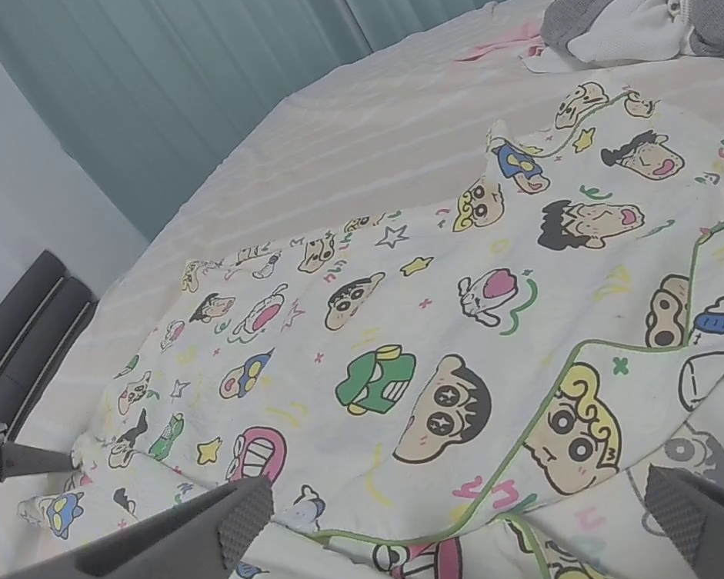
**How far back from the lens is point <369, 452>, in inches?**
7.2 in

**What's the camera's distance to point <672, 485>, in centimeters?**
6.8 cm

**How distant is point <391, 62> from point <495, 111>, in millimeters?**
627 mm

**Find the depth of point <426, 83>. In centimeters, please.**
57.9 cm

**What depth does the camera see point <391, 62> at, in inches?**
35.2 in

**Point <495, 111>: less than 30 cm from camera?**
no

